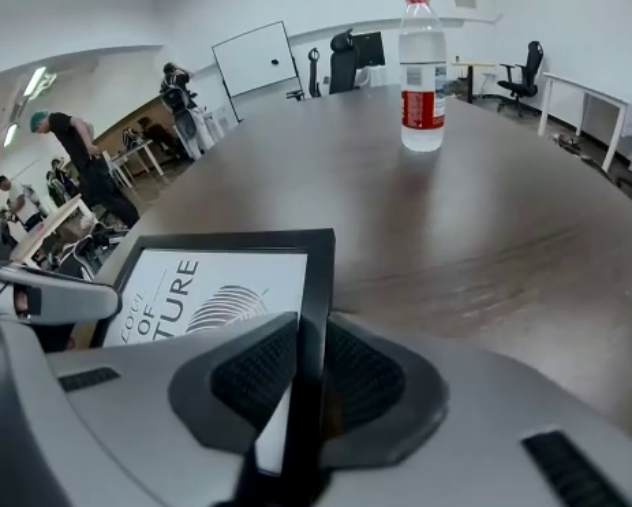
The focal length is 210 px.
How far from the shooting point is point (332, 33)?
2.055m

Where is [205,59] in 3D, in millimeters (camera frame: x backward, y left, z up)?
(-2191, 1846, 3058)

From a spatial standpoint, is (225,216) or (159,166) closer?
(225,216)

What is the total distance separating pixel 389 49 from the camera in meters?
2.216

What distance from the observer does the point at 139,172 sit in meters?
3.773

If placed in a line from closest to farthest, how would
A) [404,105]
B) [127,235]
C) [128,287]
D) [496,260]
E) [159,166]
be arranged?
[496,260], [128,287], [404,105], [127,235], [159,166]

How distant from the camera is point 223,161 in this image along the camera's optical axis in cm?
43.6

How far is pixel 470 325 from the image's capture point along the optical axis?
0.382 feet

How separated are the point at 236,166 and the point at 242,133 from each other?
322 millimetres

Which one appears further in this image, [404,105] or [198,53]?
[198,53]

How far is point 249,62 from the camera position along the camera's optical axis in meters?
2.264

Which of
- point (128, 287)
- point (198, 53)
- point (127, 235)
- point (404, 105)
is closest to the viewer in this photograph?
point (128, 287)

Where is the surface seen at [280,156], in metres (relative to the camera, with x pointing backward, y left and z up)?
(-0.368, 0.070, 0.187)

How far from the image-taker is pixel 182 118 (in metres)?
2.243

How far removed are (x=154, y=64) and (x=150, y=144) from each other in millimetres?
1590

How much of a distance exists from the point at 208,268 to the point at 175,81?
3408mm

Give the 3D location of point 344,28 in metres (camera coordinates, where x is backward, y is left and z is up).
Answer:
(-1.980, -0.451, 3.360)

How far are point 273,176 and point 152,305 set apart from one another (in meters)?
0.245

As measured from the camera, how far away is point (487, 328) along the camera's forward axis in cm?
11.1

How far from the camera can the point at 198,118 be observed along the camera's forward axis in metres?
2.398

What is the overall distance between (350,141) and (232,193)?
232 mm

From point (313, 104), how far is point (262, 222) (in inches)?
28.11

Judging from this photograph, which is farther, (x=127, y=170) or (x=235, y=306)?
(x=127, y=170)
